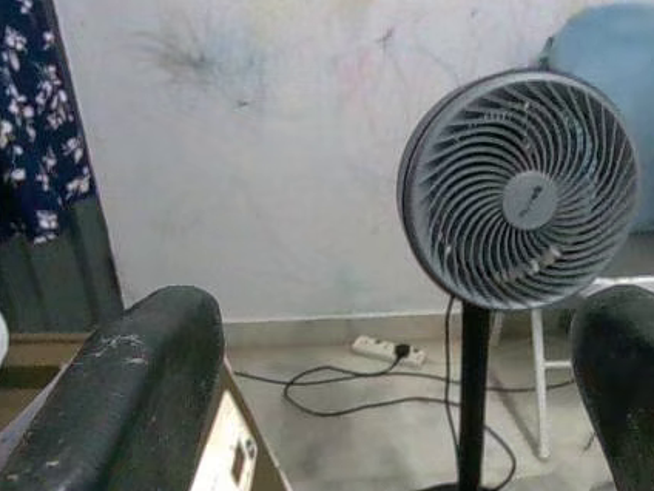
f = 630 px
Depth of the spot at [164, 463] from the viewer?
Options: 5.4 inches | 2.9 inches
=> 2.9 inches
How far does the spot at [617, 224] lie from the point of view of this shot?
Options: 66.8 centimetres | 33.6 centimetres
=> 66.8 centimetres
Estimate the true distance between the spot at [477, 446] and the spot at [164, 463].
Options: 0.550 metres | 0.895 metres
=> 0.895 metres
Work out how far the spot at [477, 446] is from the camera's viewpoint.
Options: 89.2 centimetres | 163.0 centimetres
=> 89.2 centimetres
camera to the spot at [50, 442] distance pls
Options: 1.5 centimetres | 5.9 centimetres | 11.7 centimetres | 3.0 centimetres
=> 5.9 centimetres
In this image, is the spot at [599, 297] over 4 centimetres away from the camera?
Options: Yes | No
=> Yes
